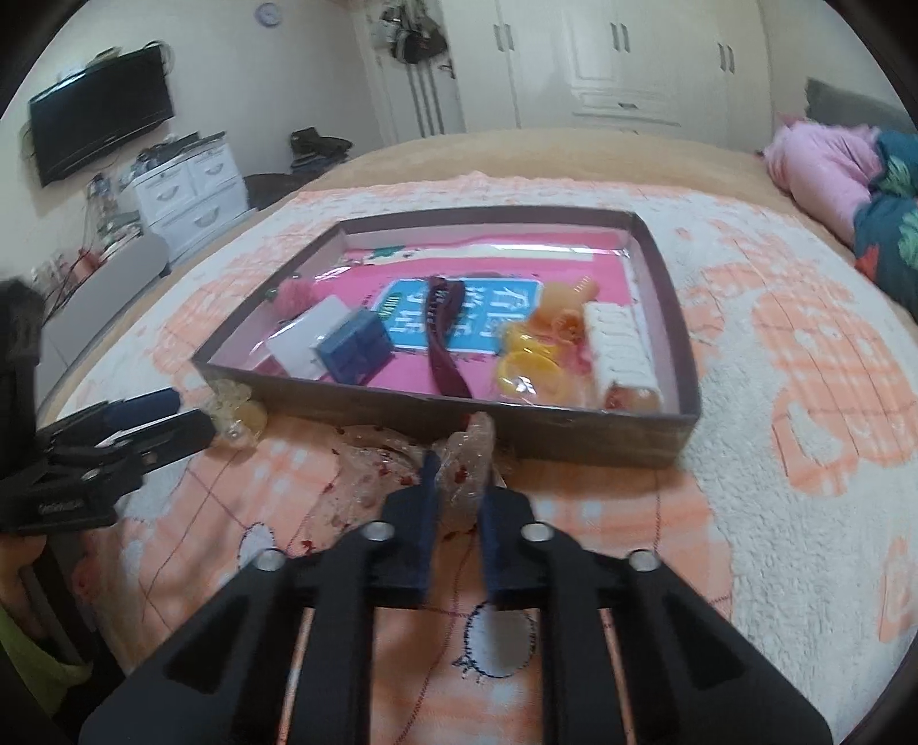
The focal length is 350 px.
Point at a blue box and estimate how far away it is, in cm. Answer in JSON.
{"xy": [358, 348], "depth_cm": 19.9}
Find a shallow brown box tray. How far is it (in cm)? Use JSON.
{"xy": [578, 435], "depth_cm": 13.1}
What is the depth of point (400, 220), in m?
0.328
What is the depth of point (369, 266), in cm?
32.3
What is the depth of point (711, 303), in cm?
20.4
